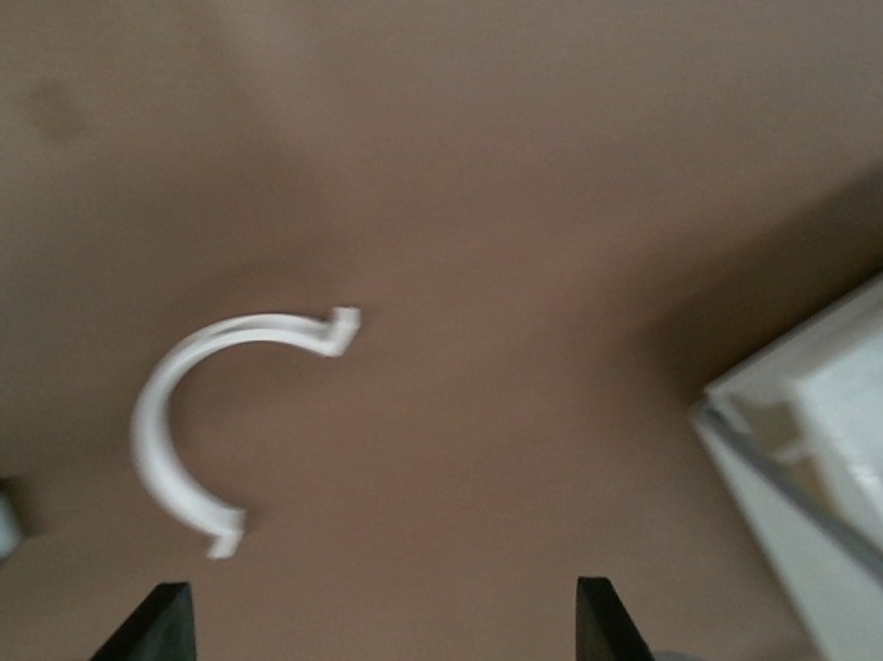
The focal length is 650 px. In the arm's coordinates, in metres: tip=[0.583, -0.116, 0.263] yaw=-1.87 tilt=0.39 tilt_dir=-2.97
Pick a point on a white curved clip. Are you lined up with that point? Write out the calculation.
White curved clip: at (169, 483)
Going straight down, the gripper lands at: (331, 270)
Gap right in the picture: about -0.119 m
Gap up in the picture: about -0.134 m
Picture right, in the arm's axes = (cos(yaw), sin(yaw)) = (cos(-1.87), sin(-1.87)) = (-0.295, -0.956)
Picture up, in the arm's axes = (-sin(yaw), cos(yaw)) = (0.956, -0.295)
Move = gap right * picture right + gap up * picture up = -0.119 * (-0.295, -0.956) + (-0.134) * (0.956, -0.295) = (-0.093, 0.153) m
Goal = tip + move = (0.583, -0.116) + (-0.093, 0.153) = (0.490, 0.037) m
Length of the move = sqrt((-0.093)^2 + 0.153^2) = 0.179 m
Lined up (within 0.02 m)? 0.179 >= 0.02, so no
